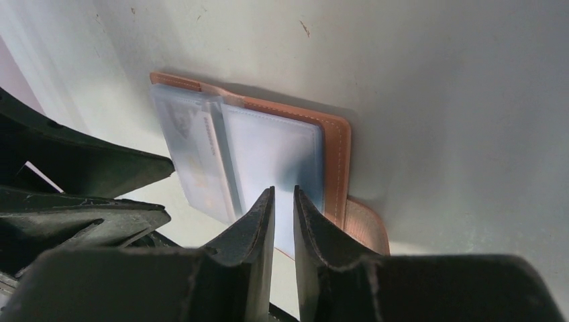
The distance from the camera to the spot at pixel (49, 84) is 46.0 cm.
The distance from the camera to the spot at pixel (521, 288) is 3.1 cm.
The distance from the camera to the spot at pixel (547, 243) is 8.9 cm.
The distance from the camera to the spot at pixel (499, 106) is 8.2 cm.
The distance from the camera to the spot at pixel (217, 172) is 18.3 cm.
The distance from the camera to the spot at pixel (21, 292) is 3.1 cm.
